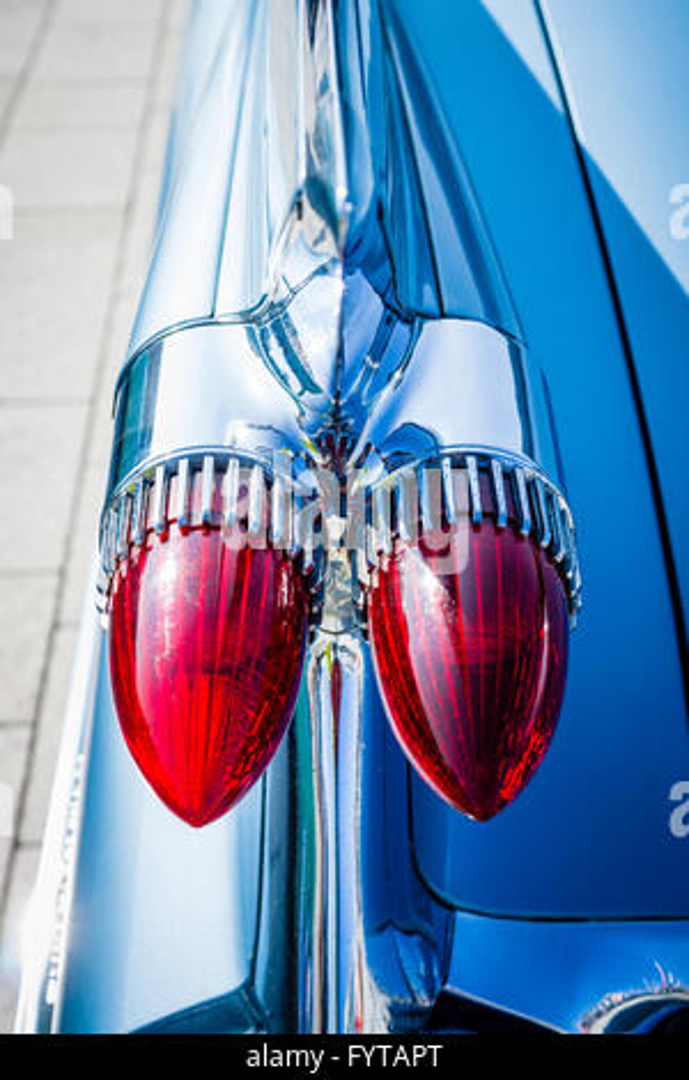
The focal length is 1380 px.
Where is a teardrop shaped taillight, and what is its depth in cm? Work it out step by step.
Pixel: (471, 658)
Endpoints: (462, 515), (483, 819)
Size in pixels = √((483 − 462)² + (819 − 515)²) = 305 px
Real size ≈ 11.6 cm
Depth = focal length × real size / size in pixels = 1380 × 11.6 / 305 = 52.5 cm
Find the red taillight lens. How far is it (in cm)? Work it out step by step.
Pixel: (205, 665)
Endpoints: (198, 823), (210, 529)
Size in pixels = √((210 − 198)² + (823 − 529)²) = 294 px
Real size ≈ 11.2 cm
Depth = focal length × real size / size in pixels = 1380 × 11.2 / 294 = 52.6 cm
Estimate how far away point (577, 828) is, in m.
0.661
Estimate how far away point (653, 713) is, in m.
0.672
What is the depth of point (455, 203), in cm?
67.2
